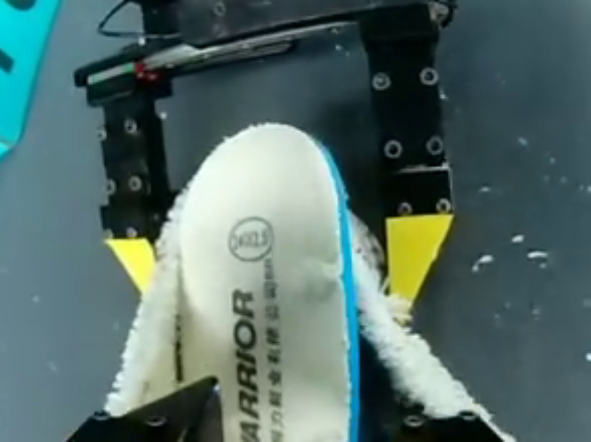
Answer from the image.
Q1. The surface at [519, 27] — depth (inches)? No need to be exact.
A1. 7 in

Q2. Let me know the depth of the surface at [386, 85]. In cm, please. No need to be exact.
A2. 12 cm

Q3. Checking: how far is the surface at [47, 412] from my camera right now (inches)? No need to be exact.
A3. 7 in

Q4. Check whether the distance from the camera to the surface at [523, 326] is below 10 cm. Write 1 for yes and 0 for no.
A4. 0

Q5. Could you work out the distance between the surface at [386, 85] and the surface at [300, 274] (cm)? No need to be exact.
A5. 6 cm

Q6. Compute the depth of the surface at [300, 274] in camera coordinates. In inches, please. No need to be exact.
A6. 4 in

